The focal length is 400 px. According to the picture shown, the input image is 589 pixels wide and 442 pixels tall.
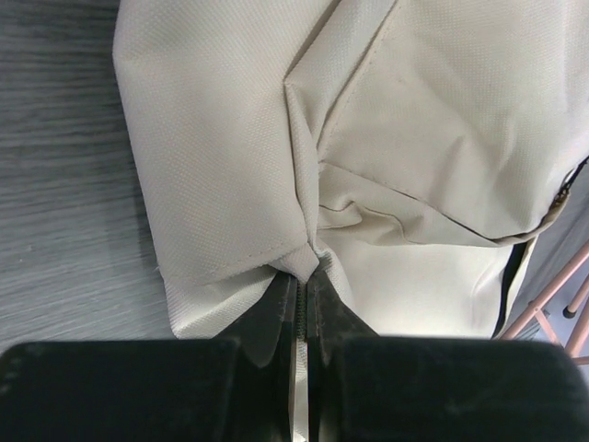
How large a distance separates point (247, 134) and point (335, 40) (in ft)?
0.128

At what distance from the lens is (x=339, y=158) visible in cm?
15.6

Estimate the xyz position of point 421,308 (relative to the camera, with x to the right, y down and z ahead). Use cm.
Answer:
(8.7, 5.9, 26.6)

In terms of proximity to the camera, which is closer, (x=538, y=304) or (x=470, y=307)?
(x=470, y=307)

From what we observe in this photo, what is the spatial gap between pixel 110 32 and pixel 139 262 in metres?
0.085

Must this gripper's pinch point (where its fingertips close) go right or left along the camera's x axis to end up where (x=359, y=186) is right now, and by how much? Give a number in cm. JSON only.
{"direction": "right", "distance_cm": 2.5}

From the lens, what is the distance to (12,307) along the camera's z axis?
141mm

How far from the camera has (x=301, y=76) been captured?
11.3 cm

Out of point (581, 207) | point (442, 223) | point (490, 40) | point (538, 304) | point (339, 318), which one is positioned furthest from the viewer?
point (538, 304)

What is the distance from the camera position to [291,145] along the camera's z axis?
11.2 centimetres

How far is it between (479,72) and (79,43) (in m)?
0.132

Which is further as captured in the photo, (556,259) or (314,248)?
(556,259)

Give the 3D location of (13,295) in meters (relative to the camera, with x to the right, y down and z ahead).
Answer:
(-0.097, 0.026, 0.139)

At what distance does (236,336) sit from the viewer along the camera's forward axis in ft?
0.265

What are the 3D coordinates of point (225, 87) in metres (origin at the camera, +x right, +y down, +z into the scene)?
(-0.017, -0.033, 0.097)

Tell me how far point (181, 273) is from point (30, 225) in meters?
0.051

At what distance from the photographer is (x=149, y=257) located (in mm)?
162

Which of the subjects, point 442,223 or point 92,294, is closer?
point 92,294

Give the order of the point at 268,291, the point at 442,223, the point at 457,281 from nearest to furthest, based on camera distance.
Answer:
the point at 268,291 < the point at 442,223 < the point at 457,281

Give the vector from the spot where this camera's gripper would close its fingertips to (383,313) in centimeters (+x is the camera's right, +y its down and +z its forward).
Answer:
(5.2, 3.7, 8.9)

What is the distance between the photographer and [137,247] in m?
0.156

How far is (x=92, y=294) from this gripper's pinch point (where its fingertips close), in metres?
0.081

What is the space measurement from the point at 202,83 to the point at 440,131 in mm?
104

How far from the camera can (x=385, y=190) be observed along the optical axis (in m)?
0.170

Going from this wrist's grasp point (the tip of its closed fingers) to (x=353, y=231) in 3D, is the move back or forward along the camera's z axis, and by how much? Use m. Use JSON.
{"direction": "forward", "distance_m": 0.039}

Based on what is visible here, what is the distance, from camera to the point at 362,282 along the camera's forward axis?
0.699ft

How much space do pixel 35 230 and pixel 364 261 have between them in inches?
5.68
